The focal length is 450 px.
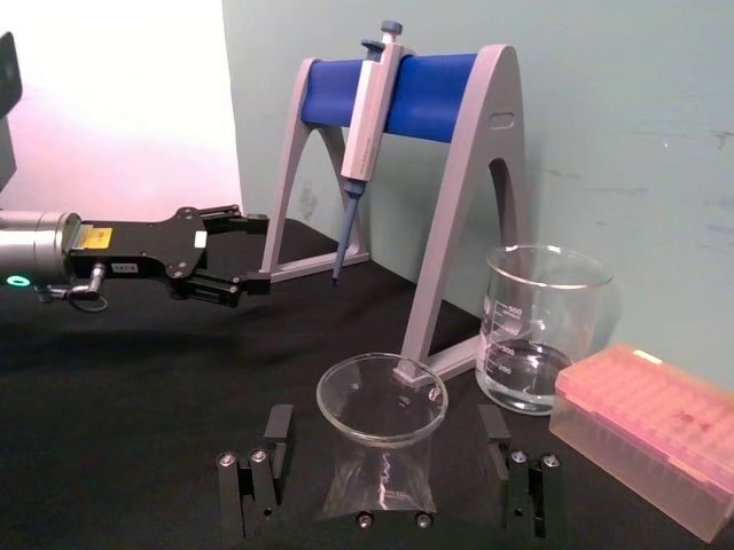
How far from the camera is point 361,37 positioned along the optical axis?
587 millimetres

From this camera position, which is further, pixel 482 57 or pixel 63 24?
pixel 63 24

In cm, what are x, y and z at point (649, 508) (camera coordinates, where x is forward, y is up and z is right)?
(28.4, -14.8, 18.2)

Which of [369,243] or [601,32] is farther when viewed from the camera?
[369,243]

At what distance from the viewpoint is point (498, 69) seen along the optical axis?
0.317 m

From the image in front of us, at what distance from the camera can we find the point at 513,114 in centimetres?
34.1

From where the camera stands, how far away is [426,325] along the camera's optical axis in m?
0.367

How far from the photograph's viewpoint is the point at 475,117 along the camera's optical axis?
0.325m

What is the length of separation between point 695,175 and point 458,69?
18.6 cm

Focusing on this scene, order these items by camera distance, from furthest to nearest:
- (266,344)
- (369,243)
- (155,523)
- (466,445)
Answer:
(369,243) > (266,344) > (466,445) > (155,523)

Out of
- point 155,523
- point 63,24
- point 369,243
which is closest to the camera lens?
point 155,523

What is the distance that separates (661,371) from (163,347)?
0.434 metres

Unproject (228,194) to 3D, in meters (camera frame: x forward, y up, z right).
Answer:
(1.092, 0.196, -0.328)

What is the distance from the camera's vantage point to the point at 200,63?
3.147 feet

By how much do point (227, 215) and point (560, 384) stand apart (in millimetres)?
305

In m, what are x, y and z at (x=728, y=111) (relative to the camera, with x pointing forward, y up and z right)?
(0.288, 0.106, 0.235)

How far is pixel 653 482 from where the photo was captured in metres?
0.283

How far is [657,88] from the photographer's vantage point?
12.54 inches

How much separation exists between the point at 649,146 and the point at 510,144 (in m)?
0.099

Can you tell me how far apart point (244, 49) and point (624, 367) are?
2.915ft

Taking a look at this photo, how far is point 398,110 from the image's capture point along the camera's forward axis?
400 millimetres

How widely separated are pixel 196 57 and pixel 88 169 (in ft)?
1.067
